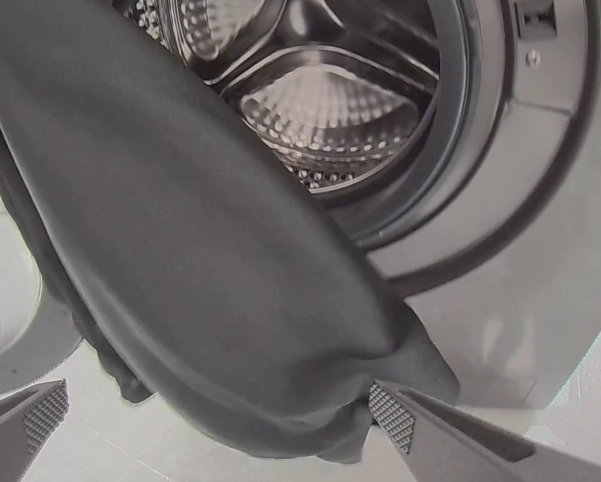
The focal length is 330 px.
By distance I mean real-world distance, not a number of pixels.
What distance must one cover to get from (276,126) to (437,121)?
0.410m

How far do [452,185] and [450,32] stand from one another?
9.7 centimetres

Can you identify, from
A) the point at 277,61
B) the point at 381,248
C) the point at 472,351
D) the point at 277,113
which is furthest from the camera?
the point at 277,113

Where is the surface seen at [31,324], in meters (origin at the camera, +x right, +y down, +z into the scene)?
(-0.315, 0.109, 0.299)

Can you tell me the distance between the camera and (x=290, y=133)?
0.555m

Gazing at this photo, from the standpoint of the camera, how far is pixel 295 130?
551 millimetres

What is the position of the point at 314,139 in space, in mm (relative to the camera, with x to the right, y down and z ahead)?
(27, -172, 548)

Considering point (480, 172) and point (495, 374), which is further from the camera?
point (495, 374)

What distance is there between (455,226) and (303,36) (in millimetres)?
343

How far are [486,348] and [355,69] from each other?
38.6cm

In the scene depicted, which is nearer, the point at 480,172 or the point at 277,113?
the point at 480,172

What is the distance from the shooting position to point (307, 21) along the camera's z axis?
0.397 metres

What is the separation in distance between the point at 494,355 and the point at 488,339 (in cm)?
3.3

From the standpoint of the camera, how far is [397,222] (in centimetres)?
24.8

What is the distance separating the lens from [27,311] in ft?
0.943

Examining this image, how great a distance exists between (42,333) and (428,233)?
0.431m

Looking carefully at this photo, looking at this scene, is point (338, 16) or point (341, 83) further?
point (341, 83)

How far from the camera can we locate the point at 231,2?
40.9 centimetres

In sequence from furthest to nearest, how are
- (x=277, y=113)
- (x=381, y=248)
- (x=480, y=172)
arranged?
1. (x=277, y=113)
2. (x=381, y=248)
3. (x=480, y=172)

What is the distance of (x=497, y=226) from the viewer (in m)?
0.224

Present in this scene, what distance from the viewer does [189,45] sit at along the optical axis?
47.1cm

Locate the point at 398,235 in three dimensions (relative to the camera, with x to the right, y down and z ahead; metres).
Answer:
(0.077, -0.004, 0.259)

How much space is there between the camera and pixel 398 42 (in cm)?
40.0
